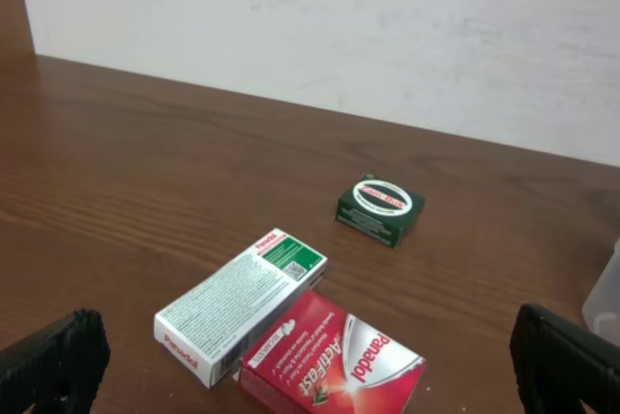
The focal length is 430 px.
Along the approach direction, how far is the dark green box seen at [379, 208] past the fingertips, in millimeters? The dark green box seen at [379, 208] is 262 millimeters ahead.
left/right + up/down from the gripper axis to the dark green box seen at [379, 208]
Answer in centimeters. In the end effector's frame, pointing the fingers straight at the dark green box seen at [379, 208] calls for a shift of 7.2 centimeters right and 12.1 centimeters down.
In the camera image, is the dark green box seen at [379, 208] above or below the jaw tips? The dark green box seen at [379, 208] appears above the jaw tips in the camera image.
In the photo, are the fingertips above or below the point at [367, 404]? In the photo, the fingertips are above the point at [367, 404].
